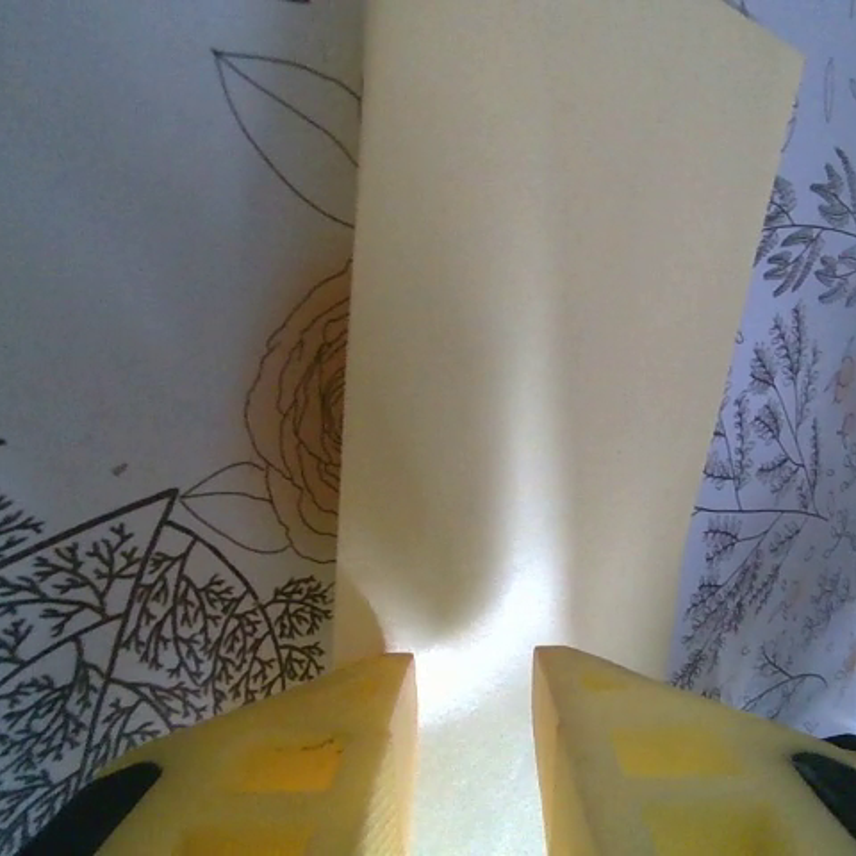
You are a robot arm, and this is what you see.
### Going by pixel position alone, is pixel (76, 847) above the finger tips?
no

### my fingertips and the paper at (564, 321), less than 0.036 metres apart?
no

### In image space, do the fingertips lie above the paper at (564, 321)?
no

